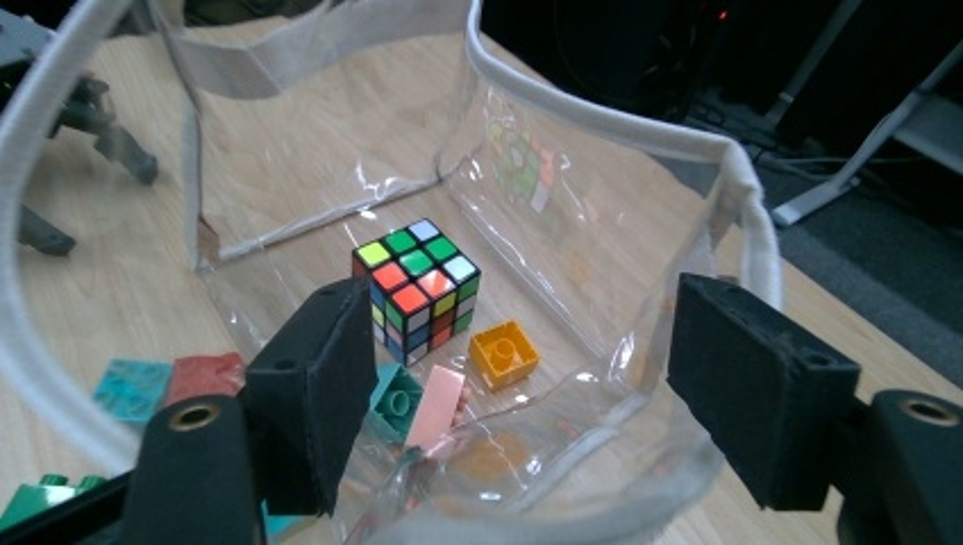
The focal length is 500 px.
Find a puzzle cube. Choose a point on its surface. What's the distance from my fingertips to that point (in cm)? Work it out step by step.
Where the fingertips would meet: pixel (519, 310), depth: about 11.2 cm
Puzzle cube: pixel (425, 278), depth: about 27.8 cm
Forward = object depth - fingertip depth = 27.8 - 11.2 = 16.6 cm
Right of the fingertips: about -3.9 cm
Down from the fingertips: about -0.6 cm
Distance = sqrt(forward^2 + right^2 + down^2) = sqrt(16.6^2 + (-3.9)^2 + (-0.6)^2) = 17.1 cm
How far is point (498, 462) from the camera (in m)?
0.27
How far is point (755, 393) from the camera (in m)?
0.07
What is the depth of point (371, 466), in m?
0.26
